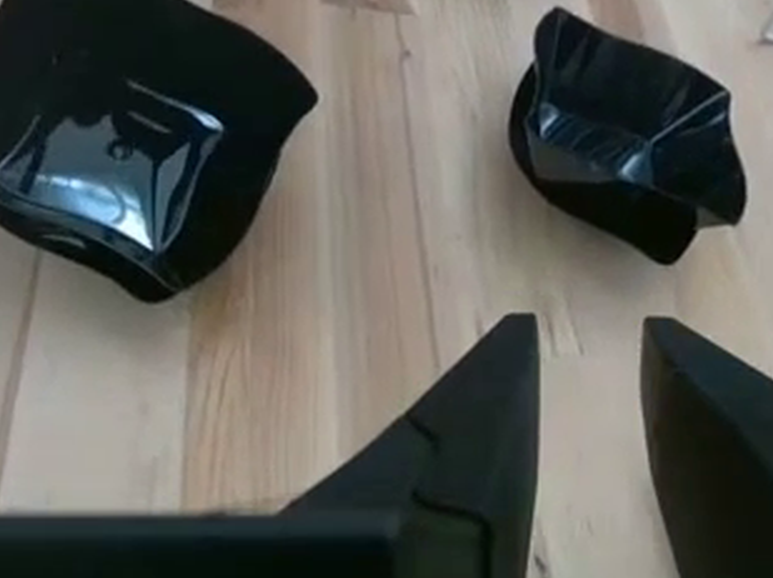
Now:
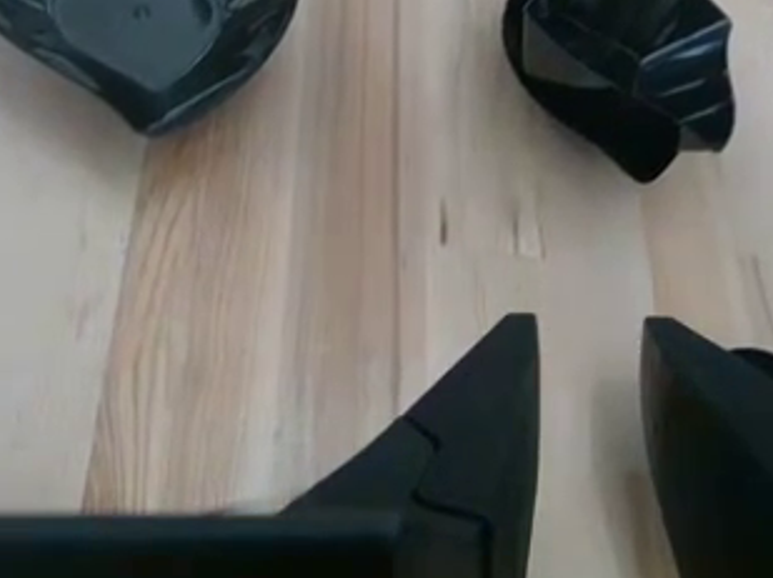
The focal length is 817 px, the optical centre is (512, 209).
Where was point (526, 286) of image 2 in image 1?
[568, 381]
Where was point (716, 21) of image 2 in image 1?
[715, 93]
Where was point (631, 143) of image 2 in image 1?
[649, 229]
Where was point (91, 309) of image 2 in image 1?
[158, 473]
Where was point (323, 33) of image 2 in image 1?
[342, 171]
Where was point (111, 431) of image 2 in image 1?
out of view
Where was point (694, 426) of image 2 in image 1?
on the gripper
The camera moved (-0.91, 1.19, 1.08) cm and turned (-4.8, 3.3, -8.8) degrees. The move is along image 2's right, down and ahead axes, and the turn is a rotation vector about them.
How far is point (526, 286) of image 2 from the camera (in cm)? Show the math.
Same point in image 1: (568, 381)
Lens distortion: small
Corrected for the turn = (568, 381) rotated by (4.8, -3.3, 8.8) degrees = (499, 313)
Disparity in x = 499 − 526 = -27 px
Pixels from centre = 499 − 512 = -13 px
Depth = (focal length × move right − pixels from centre × move ahead) ÷ disparity = (817 × (-0.91) − (-13) × 1.08) ÷ (-27) = (-743.47 − (-14.04)) ÷ (-27) = -729.43 ÷ (-27) = 27.0 cm
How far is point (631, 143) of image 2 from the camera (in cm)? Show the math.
Same point in image 1: (649, 229)
Lens distortion: small
Corrected for the turn = (649, 229) rotated by (4.8, -3.3, 8.8) degrees = (602, 178)
Disparity in y = 178 − 143 = 35 px
Pixels from centre = 178 − 209 = -31 px
Depth = (focal length × move down − pixels from centre × move ahead) ÷ disparity = (817 × 1.19 − (-31) × 1.08) ÷ 35 = (972.23 − (-33.48)) ÷ 35 = 1005.71 ÷ 35 = 28.7 cm
